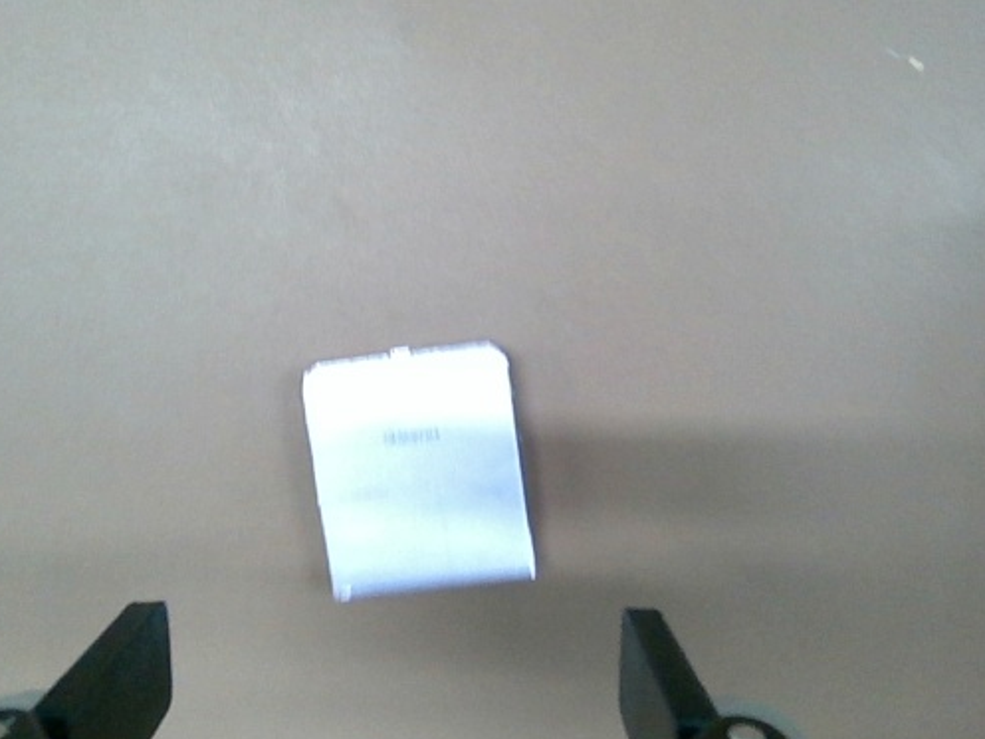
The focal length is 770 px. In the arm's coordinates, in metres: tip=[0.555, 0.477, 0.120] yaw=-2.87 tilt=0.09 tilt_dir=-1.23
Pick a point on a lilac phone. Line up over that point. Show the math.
Lilac phone: pixel (417, 470)
Spot straight below the gripper: (422, 506)
Error right in the picture ≈ -0.001 m
Error up in the picture ≈ 0.014 m
Picture right, in the arm's axes = (cos(yaw), sin(yaw)) = (cos(-2.87), sin(-2.87)) = (-0.963, -0.268)
Picture up, in the arm's axes = (-sin(yaw), cos(yaw)) = (0.268, -0.963)
Move = error right * picture right + error up * picture up = -0.001 * (-0.963, -0.268) + 0.014 * (0.268, -0.963) = (0.005, -0.013) m
Goal = tip + move = (0.555, 0.477) + (0.005, -0.013) = (0.560, 0.464) m
Distance to move = sqrt(0.005^2 + (-0.013)^2) = 0.014 m
Lined up before moving (within 0.02 m)? 0.014 < 0.02, so yes
